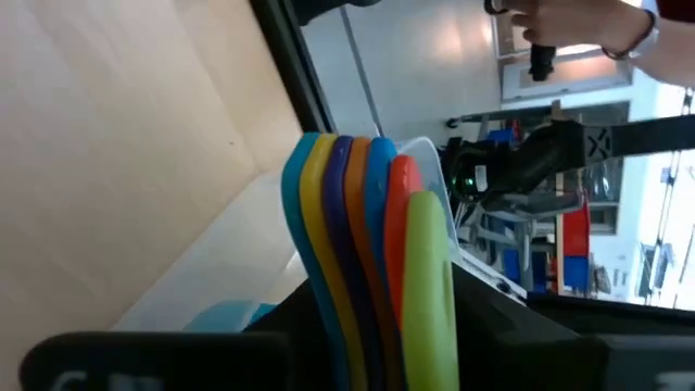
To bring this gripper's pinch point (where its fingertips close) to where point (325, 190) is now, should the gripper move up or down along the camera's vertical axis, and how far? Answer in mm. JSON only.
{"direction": "up", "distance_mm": 21}

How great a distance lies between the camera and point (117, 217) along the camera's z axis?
0.132 metres

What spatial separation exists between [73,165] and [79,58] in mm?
39

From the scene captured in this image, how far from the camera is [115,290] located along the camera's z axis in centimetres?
13.0

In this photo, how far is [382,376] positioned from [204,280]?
12.0 centimetres

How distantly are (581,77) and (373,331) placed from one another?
4128mm

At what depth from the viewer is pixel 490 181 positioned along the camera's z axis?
0.426 metres

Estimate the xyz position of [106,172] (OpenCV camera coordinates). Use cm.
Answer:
(-9.1, -1.0, 13.0)

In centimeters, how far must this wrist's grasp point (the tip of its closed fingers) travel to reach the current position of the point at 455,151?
35.3

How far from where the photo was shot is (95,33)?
0.426ft

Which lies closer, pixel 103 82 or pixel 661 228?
pixel 103 82

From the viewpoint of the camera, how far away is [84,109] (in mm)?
125

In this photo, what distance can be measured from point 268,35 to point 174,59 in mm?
68

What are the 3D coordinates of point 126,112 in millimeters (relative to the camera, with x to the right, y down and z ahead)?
(-89, -34, 138)

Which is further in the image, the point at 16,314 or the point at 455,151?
the point at 455,151

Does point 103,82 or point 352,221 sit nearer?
point 352,221

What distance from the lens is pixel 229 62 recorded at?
18.6 cm

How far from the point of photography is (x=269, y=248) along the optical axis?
0.203 m

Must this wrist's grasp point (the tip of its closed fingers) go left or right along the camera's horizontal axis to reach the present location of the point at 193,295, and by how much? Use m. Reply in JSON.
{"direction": "left", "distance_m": 0.081}

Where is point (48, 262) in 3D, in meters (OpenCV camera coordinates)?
(-0.098, 0.020, 0.113)

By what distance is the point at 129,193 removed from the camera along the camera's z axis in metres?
0.137

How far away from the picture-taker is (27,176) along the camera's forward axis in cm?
11.0

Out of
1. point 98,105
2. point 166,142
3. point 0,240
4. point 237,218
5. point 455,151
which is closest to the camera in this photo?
point 0,240

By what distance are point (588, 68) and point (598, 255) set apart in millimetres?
1841

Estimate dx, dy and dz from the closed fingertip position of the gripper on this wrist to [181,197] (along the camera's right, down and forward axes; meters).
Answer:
(-0.085, -0.020, 0.047)

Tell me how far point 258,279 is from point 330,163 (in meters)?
0.143

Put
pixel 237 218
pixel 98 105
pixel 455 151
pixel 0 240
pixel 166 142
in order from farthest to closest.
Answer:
pixel 455 151 → pixel 237 218 → pixel 166 142 → pixel 98 105 → pixel 0 240
